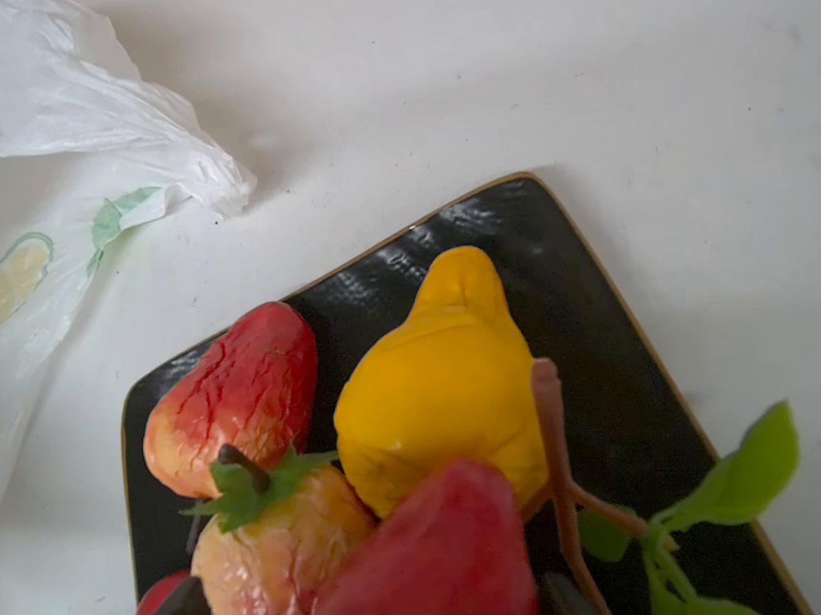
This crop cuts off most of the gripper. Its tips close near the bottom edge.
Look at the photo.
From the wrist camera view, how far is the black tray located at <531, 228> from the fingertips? Around 13.6 centimetres, I'd say.
